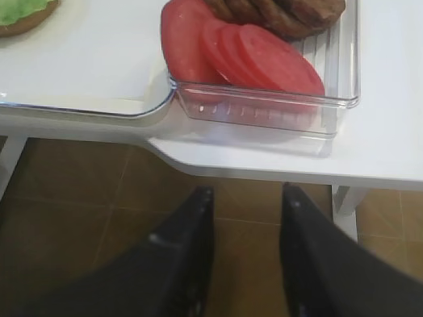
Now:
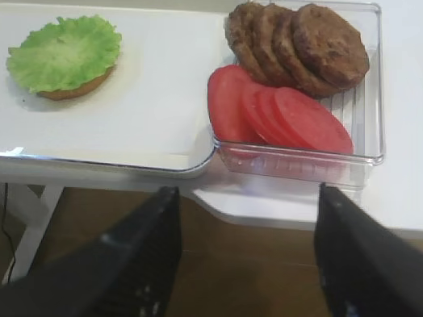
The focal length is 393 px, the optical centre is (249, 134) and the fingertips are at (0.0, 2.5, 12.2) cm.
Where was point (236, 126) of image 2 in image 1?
[195, 64]
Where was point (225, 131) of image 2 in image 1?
[183, 70]
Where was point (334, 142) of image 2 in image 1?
[305, 85]
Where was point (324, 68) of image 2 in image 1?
[295, 4]
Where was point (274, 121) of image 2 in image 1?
[238, 60]
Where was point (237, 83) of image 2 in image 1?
[196, 17]
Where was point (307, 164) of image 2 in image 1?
[274, 111]
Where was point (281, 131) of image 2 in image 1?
[246, 71]
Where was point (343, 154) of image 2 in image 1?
[314, 96]
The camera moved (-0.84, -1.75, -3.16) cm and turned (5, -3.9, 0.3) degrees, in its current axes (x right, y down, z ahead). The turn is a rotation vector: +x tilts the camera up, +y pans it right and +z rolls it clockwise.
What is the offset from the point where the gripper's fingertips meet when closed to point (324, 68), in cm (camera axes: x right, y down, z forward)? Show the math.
In image 1: (295, 4)
Lens distortion: small
With the camera's turn undone = (295, 4) rotated by (-5, 3.9, -0.3) degrees = (320, 40)
Parallax in y = 40 − 68 = -28 px
Pixels from centre = 40 − 134 = -94 px
Depth = (focal length × move down − pixels from centre × move ahead) ÷ parallax = (393 × (-1.75) − (-94) × (-3.16)) ÷ (-28) = (-687.75 − 297.04) ÷ (-28) = -984.79 ÷ (-28) = 35.2 cm
Right of the camera = (x − centre x) × depth ÷ focal length = (324 − 249) × 35.2 ÷ 393 = 6.7 cm
Down from the camera = (y − centre y) × depth ÷ focal length = (68 − 134) × 35.2 ÷ 393 = -5.9 cm
Offset = (right, down, depth) − fingertips = (6.7, -5.9, 35.2) − (0.0, 2.5, 12.2) = (6.7, -8.4, 23.0) cm
Would closing now pinch that exact spot? no
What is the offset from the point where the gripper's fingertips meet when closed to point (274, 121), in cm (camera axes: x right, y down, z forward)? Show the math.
In image 1: (238, 60)
Lens distortion: small
With the camera's turn undone = (238, 60) rotated by (-5, 3.9, -0.3) degrees = (264, 95)
Parallax in y = 95 − 121 = -26 px
Pixels from centre = 95 − 134 = -39 px
Depth = (focal length × move down − pixels from centre × move ahead) ÷ parallax = (393 × (-1.75) − (-39) × (-3.16)) ÷ (-26) = (-687.75 − 123.24) ÷ (-26) = -810.99 ÷ (-26) = 31.2 cm
Right of the camera = (x − centre x) × depth ÷ focal length = (274 − 249) × 31.2 ÷ 393 = 2.0 cm
Down from the camera = (y − centre y) × depth ÷ focal length = (121 − 134) × 31.2 ÷ 393 = -1.0 cm
Offset = (right, down, depth) − fingertips = (2.0, -1.0, 31.2) − (0.0, 2.5, 12.2) = (2.0, -3.5, 19.0) cm
Would closing now pinch that exact spot? no
